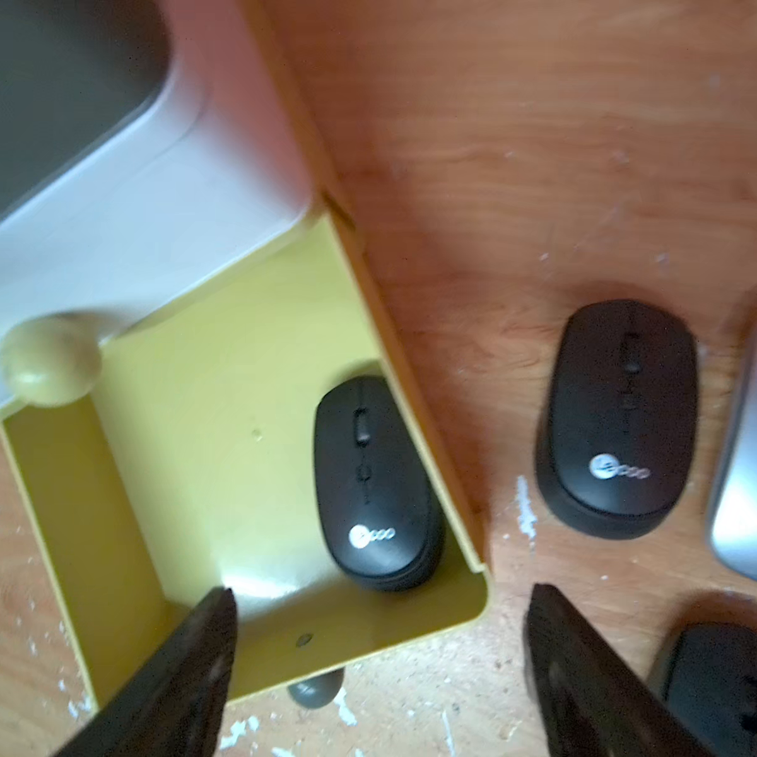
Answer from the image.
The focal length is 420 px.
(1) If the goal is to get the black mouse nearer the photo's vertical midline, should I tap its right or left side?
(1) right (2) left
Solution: 1
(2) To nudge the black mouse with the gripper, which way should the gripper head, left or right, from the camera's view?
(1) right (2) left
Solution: 1
